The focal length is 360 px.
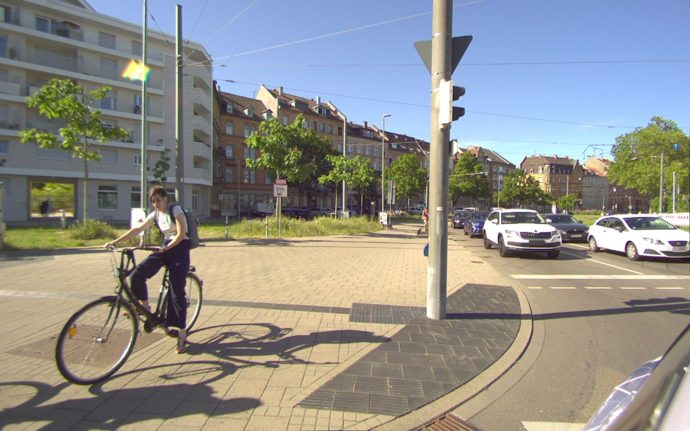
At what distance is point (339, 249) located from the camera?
12.0 meters

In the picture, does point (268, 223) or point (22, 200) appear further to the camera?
point (22, 200)

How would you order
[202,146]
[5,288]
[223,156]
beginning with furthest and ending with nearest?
1. [223,156]
2. [202,146]
3. [5,288]

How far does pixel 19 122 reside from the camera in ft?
96.6

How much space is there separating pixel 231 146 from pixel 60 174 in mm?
27777

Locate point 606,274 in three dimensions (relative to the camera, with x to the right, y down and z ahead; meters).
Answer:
(6.45, 1.47, 8.64)

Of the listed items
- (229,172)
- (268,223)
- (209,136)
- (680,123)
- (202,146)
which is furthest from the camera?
(680,123)

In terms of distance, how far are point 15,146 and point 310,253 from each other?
32.5 m

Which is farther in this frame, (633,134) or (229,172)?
(633,134)

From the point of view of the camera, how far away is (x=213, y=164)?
47930mm

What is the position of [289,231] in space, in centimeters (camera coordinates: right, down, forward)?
(-256, 96, 1810)

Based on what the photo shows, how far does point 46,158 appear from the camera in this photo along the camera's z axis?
30.7 meters

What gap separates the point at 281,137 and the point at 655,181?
68.0 metres

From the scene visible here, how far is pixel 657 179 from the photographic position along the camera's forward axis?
193 ft

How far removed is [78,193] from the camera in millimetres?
32551

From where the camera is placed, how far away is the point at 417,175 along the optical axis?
59095mm

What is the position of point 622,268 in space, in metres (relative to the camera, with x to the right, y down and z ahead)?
(7.41, 1.45, 9.37)

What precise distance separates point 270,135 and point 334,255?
9.90 m

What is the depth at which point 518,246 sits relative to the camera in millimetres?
11774

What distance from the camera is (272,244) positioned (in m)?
13.1

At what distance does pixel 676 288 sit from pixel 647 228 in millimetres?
5355

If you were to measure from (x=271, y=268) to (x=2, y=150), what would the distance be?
112 feet

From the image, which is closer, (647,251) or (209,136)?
(647,251)
